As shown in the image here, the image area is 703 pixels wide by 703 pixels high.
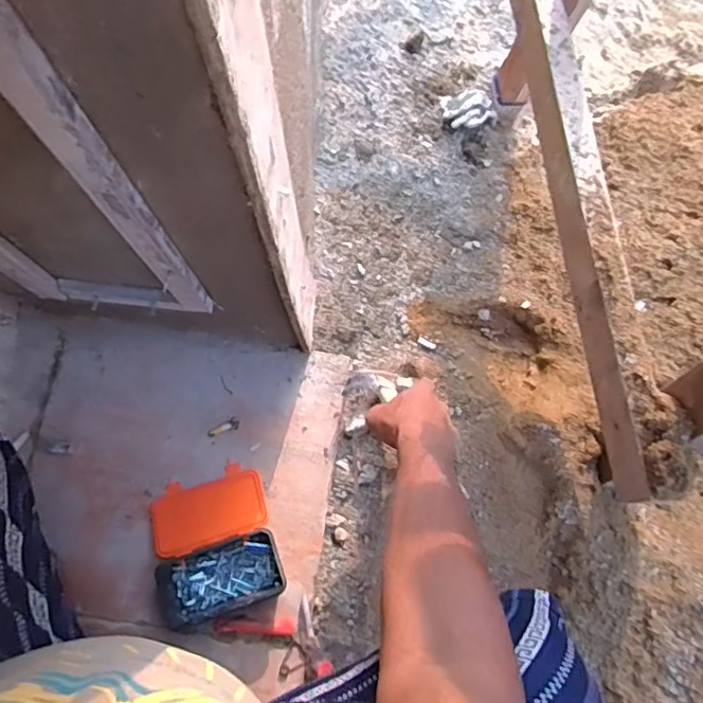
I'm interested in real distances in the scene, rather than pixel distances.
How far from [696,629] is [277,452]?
51.3cm

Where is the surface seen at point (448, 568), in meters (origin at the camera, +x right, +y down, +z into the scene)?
(0.071, 0.158, 0.436)

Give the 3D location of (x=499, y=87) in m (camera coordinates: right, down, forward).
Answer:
(0.239, -0.428, 0.968)

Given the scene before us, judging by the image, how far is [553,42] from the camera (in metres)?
0.71

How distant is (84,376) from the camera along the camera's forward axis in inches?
31.73

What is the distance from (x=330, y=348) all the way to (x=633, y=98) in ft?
2.07

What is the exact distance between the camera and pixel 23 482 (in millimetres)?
526

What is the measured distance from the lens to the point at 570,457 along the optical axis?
2.356ft

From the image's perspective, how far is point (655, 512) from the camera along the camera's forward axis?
0.70 m

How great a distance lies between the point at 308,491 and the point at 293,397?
0.13m

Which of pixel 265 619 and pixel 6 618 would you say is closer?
pixel 6 618

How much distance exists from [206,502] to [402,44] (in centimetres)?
81.0

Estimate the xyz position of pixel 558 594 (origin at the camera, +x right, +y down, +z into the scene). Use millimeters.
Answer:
(244, 286, 704)

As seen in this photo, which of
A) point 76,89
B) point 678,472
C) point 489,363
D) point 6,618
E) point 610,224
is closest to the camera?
point 76,89

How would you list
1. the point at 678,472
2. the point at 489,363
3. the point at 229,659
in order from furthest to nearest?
1. the point at 489,363
2. the point at 229,659
3. the point at 678,472

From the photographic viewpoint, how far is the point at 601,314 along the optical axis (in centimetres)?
62.7

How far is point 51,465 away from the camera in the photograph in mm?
774

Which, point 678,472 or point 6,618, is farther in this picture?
point 678,472

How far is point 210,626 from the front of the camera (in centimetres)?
73.9

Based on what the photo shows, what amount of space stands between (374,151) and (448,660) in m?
0.78

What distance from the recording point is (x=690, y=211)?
0.81m

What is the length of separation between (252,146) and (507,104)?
2.391 feet

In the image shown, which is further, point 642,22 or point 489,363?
point 642,22
